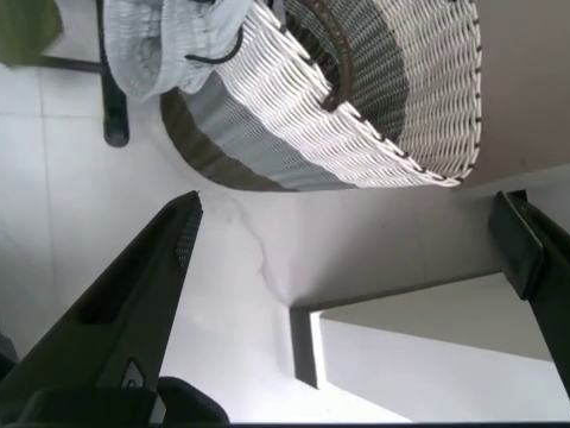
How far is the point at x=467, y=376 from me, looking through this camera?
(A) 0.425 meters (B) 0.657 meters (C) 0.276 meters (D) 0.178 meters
A
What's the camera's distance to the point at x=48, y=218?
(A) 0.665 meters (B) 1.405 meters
A
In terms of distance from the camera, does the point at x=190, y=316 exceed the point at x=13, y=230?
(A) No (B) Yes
B
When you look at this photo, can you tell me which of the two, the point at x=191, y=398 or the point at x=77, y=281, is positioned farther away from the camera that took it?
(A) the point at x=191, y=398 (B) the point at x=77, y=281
B
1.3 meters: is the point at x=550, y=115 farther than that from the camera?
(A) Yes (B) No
B
